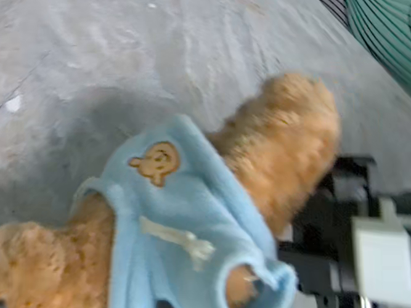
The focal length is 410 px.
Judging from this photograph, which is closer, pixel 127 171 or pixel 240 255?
pixel 240 255

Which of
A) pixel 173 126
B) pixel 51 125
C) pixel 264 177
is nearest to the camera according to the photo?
pixel 264 177

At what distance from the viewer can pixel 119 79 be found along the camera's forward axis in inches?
18.29

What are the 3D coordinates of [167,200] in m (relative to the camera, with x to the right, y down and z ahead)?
(-0.025, 0.026, 0.266)

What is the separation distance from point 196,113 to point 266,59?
6.47 inches

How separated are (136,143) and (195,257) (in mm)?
110

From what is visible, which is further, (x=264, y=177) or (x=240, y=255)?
(x=264, y=177)

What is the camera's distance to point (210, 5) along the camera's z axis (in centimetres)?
60.5

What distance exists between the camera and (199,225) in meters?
0.248

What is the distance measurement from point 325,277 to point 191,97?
0.849 feet

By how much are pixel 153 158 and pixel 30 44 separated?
0.229 m

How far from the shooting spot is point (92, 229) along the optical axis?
257 mm

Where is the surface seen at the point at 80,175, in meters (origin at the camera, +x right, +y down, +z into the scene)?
(-0.120, 0.021, 0.393)

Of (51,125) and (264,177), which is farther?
(51,125)

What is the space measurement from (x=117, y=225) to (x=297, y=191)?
11.3 centimetres

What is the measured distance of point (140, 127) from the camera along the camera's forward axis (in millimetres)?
454

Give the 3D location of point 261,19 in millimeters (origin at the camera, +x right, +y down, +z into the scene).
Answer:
(79, -189, 650)

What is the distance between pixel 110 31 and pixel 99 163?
167 millimetres

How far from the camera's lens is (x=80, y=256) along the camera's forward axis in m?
0.247

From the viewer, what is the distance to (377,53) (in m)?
0.828

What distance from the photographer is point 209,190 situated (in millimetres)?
270

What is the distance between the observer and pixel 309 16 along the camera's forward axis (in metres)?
0.719

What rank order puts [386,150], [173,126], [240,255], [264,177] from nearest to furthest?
[240,255] → [264,177] → [173,126] → [386,150]
